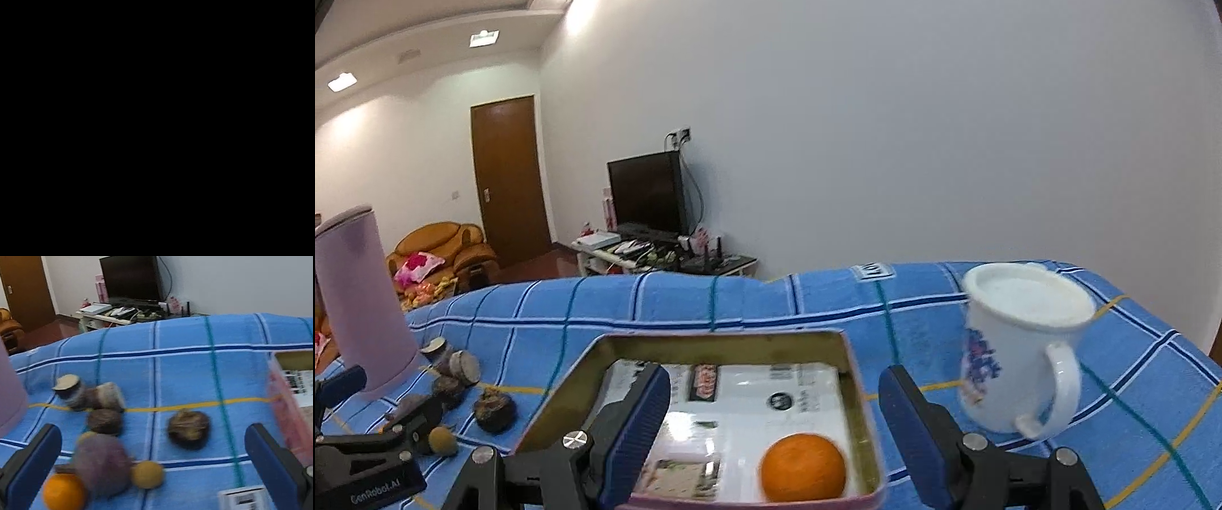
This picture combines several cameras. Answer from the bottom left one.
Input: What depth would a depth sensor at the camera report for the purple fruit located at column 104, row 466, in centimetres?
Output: 15.1
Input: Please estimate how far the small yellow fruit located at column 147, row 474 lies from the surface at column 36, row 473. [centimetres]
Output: 9.9
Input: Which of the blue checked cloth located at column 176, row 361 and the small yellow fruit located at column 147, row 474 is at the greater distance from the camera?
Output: blue checked cloth
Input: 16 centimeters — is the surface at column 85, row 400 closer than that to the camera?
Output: no
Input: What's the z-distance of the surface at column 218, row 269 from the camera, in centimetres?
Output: 129.0
